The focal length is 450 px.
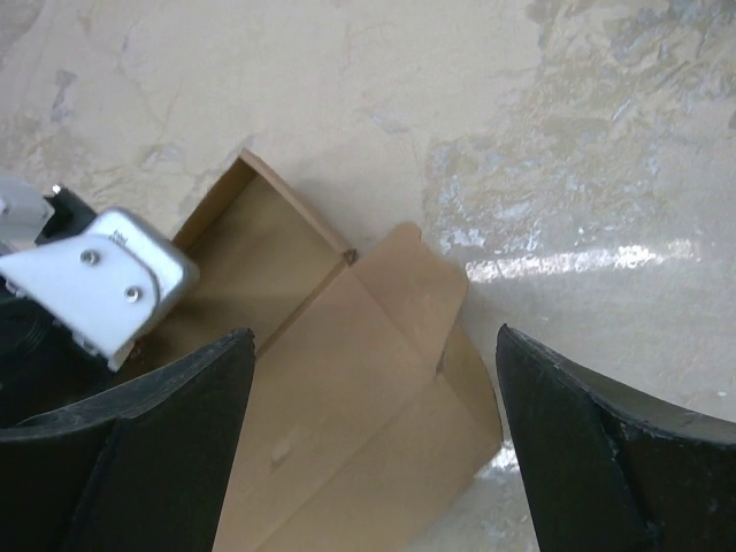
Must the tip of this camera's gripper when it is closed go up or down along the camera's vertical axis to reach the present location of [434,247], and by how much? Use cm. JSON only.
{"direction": "up", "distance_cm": 4.1}

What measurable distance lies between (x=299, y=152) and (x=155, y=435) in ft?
0.966

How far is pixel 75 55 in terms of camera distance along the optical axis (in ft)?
1.483

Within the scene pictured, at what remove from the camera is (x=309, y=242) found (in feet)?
1.057

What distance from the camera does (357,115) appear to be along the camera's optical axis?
1.097 feet

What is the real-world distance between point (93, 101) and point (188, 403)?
0.458 m

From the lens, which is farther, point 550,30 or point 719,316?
point 550,30

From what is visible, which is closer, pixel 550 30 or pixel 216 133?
pixel 550 30

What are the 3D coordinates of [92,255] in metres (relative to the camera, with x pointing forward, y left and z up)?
(0.166, 0.105, 0.010)

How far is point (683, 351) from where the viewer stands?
249 millimetres

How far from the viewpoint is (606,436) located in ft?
0.253

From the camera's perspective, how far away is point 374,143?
0.327m

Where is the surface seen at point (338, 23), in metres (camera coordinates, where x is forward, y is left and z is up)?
(0.349, 0.030, 0.202)

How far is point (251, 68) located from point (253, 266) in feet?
0.564

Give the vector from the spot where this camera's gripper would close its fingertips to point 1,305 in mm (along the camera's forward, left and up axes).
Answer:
(34, 153, 9)

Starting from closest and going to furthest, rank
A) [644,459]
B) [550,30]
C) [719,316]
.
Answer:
[644,459] < [719,316] < [550,30]

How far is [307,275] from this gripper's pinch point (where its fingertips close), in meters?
0.179

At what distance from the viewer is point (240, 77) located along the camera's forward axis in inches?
14.79

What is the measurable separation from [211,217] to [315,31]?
0.170 meters

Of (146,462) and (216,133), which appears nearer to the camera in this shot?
(146,462)

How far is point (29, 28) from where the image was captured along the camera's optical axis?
48.2 cm

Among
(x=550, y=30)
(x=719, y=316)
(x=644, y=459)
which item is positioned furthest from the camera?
(x=550, y=30)

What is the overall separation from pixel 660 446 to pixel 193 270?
17.8 cm

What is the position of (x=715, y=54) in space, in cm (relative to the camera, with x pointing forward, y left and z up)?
(25.9, -19.6, 13.2)

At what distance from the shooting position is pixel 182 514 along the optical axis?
0.311 ft

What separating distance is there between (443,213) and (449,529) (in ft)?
0.664

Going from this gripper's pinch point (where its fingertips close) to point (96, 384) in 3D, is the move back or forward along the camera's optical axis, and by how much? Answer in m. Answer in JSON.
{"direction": "forward", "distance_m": 0.066}
